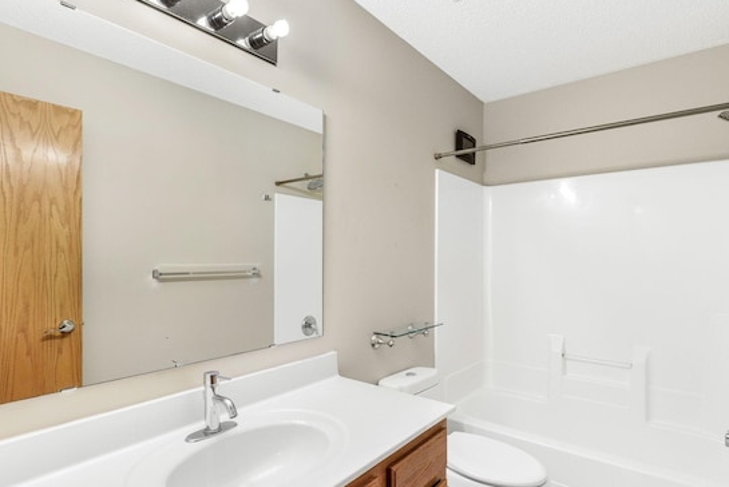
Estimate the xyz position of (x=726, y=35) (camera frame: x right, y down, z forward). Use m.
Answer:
(1.86, -1.07, 2.12)

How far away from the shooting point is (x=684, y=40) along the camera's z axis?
2175mm

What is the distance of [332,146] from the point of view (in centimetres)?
172

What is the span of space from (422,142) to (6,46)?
1778 mm

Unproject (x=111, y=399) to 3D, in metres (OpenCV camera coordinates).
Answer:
(-0.66, 0.41, 1.04)

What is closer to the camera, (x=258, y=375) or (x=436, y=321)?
(x=258, y=375)

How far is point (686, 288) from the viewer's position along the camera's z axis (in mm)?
2276

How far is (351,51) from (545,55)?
1202 mm

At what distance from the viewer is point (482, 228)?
9.71ft

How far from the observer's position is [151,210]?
116cm

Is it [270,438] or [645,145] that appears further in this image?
[645,145]

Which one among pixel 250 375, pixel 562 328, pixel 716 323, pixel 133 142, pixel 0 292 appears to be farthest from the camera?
pixel 562 328

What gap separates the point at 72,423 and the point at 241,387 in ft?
1.51

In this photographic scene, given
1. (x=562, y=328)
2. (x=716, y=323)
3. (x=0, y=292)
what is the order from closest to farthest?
(x=0, y=292) < (x=716, y=323) < (x=562, y=328)

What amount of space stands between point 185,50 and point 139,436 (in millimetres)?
1120

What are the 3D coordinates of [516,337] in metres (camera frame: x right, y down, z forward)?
(1.07, 0.66, 2.80)

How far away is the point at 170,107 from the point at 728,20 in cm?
254

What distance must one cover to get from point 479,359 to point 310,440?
1932 mm

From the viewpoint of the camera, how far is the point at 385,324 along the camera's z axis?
1979 mm

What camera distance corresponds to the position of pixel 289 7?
1558 mm

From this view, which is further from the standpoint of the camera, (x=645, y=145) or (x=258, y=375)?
(x=645, y=145)

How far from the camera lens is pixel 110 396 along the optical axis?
104 cm

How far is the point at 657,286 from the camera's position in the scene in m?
2.36
